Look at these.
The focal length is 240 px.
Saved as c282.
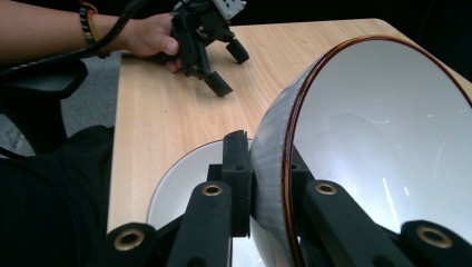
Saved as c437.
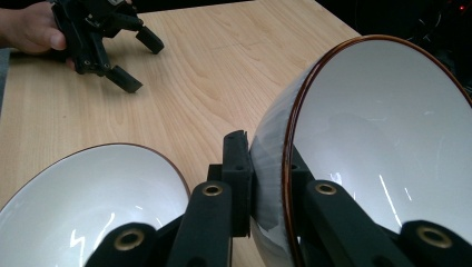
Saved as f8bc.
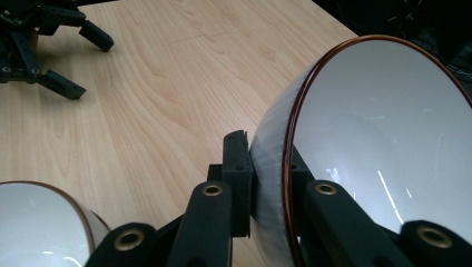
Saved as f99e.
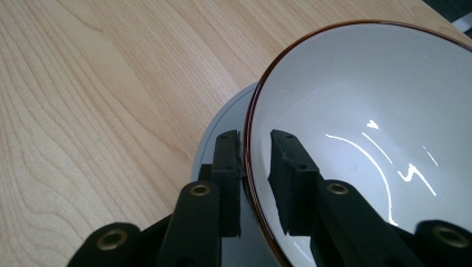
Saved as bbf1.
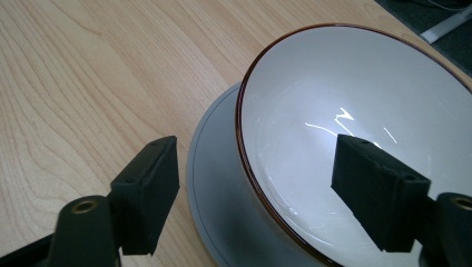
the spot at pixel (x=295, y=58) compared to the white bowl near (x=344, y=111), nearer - The spot at pixel (x=295, y=58).
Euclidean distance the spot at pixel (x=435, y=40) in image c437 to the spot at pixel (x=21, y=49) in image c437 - 243 centimetres.
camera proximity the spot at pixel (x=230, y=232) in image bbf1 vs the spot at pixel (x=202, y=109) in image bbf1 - The spot at pixel (x=230, y=232) in image bbf1.
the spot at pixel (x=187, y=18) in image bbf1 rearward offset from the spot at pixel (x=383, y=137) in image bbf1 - 6 centimetres.
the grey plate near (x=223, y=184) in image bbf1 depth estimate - 15 centimetres.
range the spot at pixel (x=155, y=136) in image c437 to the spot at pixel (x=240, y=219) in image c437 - 23 centimetres.
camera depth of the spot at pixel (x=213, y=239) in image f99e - 5 centimetres.
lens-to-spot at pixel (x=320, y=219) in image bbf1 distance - 14 centimetres.
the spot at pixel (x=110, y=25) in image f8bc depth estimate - 38 centimetres.
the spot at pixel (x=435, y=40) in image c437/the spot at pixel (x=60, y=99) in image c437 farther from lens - The spot at pixel (x=435, y=40) in image c437.
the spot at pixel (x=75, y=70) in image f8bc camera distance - 32 centimetres.
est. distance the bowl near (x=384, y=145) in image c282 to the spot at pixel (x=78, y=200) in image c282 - 33 centimetres.
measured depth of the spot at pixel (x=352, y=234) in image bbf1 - 14 centimetres.
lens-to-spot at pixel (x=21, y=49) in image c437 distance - 32 centimetres.
